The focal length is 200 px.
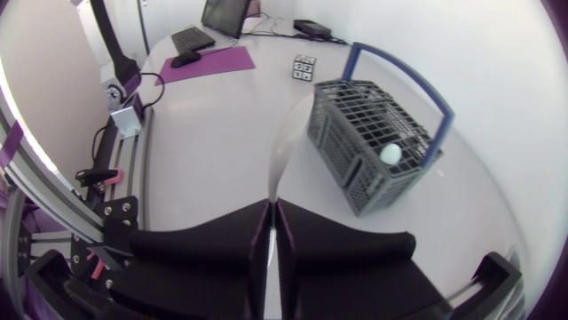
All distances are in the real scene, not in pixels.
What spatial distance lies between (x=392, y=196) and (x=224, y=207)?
267 mm

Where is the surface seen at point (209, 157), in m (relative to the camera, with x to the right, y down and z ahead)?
(-0.127, 0.015, 0.373)

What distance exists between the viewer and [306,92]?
1.791 ft

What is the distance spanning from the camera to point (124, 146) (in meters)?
0.331

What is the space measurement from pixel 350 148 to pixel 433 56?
0.609 m

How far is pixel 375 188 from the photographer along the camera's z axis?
0.806 ft

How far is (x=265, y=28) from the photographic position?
103.8 cm

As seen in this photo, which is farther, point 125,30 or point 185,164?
point 125,30

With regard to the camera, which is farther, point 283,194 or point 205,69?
point 205,69

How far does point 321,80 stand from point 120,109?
1.854 ft

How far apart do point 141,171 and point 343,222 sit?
0.357 metres

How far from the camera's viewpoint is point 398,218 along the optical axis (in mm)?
298

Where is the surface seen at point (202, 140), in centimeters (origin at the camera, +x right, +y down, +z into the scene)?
(-15.3, -2.1, 40.3)

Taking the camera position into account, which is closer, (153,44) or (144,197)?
(144,197)

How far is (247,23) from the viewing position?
1.129 meters

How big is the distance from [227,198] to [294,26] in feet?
3.776

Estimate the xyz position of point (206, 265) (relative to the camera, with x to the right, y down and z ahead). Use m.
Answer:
(-0.016, 0.026, 0.039)

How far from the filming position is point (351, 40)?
0.888 m

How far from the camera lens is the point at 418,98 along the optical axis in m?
0.610

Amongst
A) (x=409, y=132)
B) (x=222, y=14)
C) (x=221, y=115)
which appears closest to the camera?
(x=409, y=132)

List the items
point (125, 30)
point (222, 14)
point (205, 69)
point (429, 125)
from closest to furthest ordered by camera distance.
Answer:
1. point (429, 125)
2. point (205, 69)
3. point (222, 14)
4. point (125, 30)

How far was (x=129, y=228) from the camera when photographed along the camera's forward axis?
205mm

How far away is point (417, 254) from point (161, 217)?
0.438m
